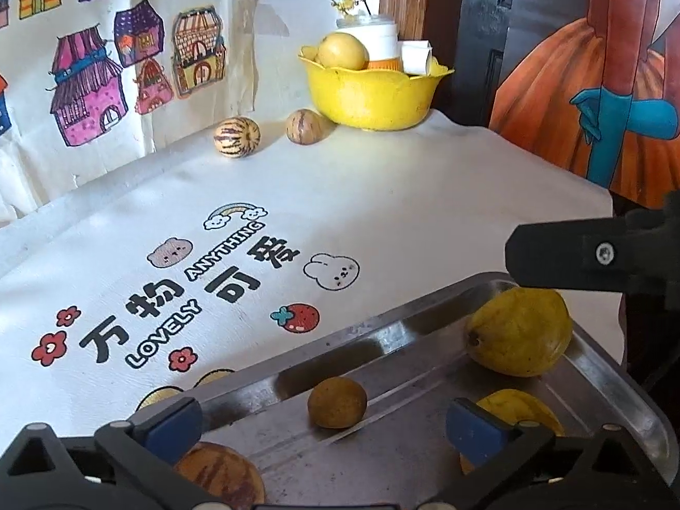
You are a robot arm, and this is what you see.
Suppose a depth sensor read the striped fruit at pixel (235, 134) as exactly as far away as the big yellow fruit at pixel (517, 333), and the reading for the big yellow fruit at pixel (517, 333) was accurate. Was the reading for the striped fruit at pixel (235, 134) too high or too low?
too low
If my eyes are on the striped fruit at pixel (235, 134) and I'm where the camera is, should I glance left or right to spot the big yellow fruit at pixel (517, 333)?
right
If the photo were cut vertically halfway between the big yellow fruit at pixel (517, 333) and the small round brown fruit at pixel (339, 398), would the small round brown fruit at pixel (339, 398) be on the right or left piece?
left
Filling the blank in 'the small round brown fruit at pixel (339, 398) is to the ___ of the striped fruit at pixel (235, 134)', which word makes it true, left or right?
right
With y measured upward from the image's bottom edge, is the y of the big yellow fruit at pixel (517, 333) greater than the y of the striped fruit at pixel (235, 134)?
no
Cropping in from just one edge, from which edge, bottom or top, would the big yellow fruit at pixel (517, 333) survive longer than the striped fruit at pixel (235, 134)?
top
